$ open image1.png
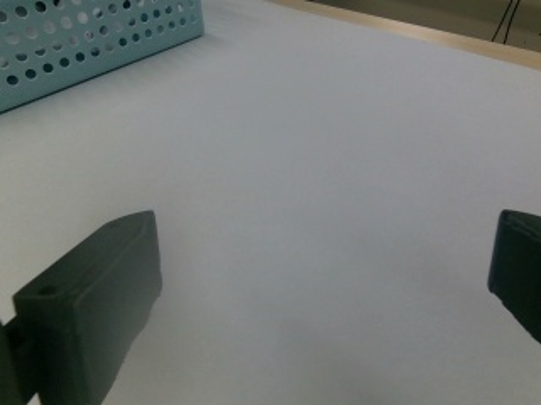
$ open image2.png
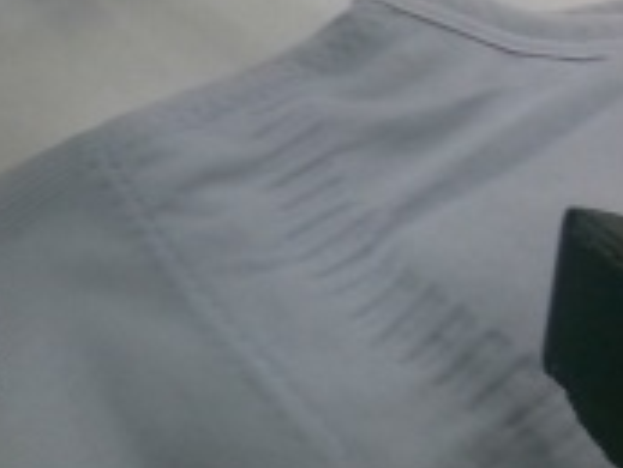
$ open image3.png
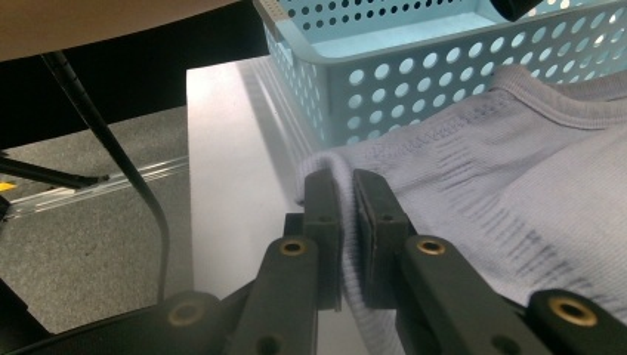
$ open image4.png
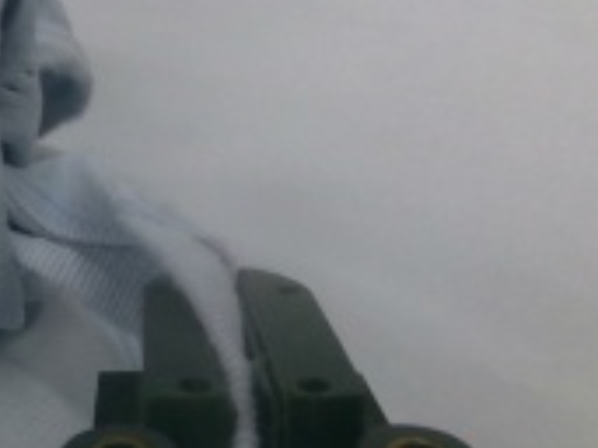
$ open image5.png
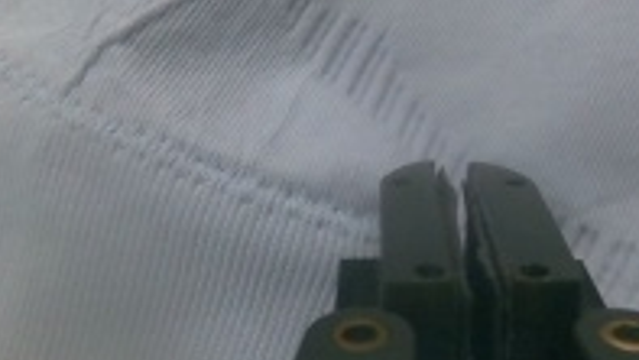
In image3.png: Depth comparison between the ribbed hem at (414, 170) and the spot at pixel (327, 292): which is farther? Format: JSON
{"result": "ribbed hem at (414, 170)"}
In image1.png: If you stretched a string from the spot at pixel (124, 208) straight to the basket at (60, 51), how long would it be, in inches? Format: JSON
{"result_in": 7.7}
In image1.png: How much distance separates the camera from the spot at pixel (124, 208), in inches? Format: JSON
{"result_in": 9.1}
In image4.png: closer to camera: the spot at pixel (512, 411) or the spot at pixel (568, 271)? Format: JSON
{"result": "spot at pixel (512, 411)"}
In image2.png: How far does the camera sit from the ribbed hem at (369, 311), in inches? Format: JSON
{"result_in": 5.8}
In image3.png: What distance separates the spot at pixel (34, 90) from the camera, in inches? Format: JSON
{"result_in": 44.1}
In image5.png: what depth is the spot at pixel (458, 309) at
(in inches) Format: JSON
{"result_in": 3.0}
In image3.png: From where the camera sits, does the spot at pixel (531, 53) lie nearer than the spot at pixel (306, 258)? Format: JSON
{"result": false}
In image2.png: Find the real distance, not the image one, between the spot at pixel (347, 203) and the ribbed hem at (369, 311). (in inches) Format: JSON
{"result_in": 1.2}
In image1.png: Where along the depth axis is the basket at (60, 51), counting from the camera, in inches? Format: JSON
{"result_in": 13.0}
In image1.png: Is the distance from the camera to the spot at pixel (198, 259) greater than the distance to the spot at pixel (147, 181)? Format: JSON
{"result": false}
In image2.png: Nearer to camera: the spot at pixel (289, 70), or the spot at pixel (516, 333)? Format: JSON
{"result": "spot at pixel (516, 333)"}
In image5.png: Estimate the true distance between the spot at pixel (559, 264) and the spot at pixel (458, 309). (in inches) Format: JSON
{"result_in": 0.5}
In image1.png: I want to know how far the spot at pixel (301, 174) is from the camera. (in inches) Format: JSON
{"result_in": 9.6}
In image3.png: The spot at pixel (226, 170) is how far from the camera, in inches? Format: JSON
{"result_in": 9.2}
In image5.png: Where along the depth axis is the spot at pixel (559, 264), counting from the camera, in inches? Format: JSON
{"result_in": 3.0}
